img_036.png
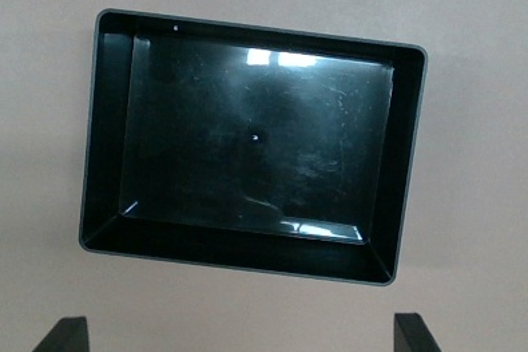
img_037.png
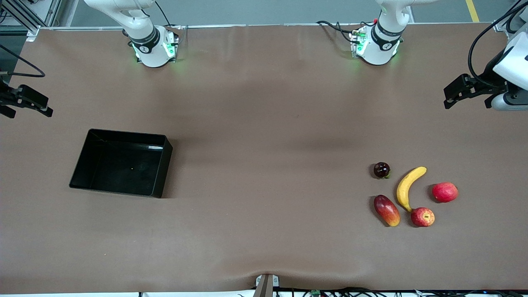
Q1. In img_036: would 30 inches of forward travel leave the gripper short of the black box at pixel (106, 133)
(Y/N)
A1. N.

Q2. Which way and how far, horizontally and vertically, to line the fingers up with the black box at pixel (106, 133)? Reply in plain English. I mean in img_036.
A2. Shift it 6.4 inches left and 0.7 inches up.

